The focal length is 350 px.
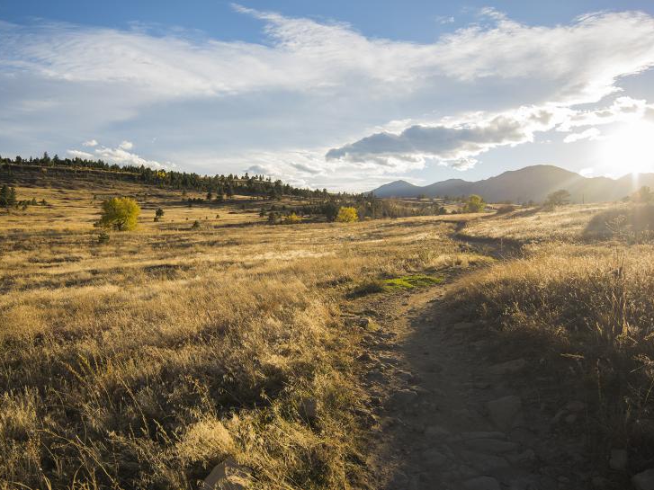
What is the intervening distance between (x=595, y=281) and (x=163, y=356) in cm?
832

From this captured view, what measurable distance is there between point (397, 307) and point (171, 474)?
852 centimetres

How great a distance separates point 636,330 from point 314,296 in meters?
7.72

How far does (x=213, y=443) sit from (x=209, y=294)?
332 inches

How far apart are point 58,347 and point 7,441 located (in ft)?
10.5

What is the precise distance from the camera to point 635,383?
464 cm

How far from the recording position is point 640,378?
4.62 meters

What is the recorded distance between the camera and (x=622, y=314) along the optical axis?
570 centimetres

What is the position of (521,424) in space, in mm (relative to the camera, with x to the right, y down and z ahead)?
(2454, 2319, 4823)

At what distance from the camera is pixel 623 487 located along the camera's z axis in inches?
144

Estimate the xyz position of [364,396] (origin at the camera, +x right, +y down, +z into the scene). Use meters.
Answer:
(0.56, 2.39, 5.63)

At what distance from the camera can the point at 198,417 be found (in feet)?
13.9

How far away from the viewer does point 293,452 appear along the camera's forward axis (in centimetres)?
387

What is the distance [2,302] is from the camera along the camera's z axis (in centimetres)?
1231

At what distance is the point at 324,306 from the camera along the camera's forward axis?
9890 millimetres

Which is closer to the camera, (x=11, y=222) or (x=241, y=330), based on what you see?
(x=241, y=330)

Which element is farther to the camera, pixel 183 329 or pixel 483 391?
pixel 183 329

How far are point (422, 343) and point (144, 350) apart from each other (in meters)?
5.79

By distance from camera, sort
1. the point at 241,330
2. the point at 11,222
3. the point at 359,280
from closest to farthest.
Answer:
1. the point at 241,330
2. the point at 359,280
3. the point at 11,222

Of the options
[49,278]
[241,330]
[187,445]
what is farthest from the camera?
[49,278]

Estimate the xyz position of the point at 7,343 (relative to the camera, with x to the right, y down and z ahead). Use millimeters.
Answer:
(-7446, 2313, 7381)

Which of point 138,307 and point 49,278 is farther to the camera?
point 49,278

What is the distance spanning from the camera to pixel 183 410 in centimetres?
460
